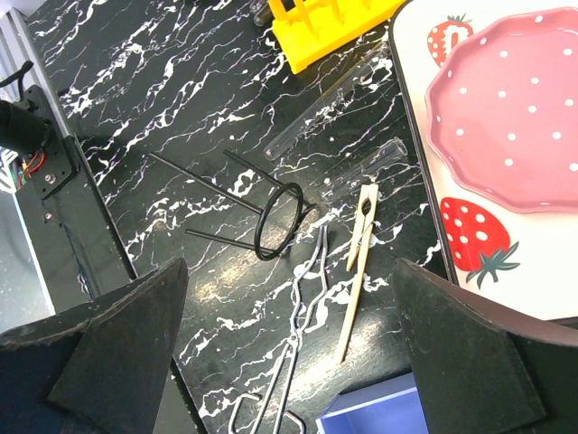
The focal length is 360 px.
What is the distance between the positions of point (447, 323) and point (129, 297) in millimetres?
89

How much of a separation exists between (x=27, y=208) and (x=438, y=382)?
0.605m

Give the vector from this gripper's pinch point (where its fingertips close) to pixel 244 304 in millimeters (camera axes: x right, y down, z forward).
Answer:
(-51, 72, 237)

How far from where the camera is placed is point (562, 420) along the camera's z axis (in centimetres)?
6.0

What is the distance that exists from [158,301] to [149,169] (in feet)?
1.283

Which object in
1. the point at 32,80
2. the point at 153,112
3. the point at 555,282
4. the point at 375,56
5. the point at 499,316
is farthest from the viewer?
the point at 32,80

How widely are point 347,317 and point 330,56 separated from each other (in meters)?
0.298

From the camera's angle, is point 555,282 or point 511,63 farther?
point 511,63

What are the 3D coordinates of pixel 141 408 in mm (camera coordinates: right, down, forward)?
(-45, 55, 103)

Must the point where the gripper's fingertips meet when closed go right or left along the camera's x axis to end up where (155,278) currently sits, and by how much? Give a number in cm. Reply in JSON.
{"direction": "left", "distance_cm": 4.3}

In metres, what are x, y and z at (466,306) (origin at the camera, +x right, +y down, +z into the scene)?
(0.045, 0.022, 0.091)

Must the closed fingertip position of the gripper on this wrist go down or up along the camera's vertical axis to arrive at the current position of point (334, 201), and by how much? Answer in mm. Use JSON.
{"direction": "up", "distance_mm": 40}

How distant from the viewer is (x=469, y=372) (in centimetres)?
8.5

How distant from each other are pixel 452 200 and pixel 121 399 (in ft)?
1.052

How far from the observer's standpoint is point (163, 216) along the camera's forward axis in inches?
17.50

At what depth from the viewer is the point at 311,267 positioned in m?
0.370

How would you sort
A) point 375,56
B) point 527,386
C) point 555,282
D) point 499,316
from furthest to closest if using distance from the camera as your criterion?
point 375,56 → point 555,282 → point 499,316 → point 527,386

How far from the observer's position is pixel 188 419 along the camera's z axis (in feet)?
1.233

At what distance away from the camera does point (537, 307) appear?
29.6 centimetres

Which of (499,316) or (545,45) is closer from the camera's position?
(499,316)

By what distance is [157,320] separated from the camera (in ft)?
0.379

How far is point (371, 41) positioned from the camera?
1.329ft

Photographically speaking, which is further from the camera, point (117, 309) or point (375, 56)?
point (375, 56)

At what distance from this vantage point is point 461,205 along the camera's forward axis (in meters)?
0.334

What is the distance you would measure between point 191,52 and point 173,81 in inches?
1.85

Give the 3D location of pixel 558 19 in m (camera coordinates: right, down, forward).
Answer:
(0.247, -0.187, 0.326)

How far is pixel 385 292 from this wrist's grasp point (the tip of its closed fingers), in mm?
221
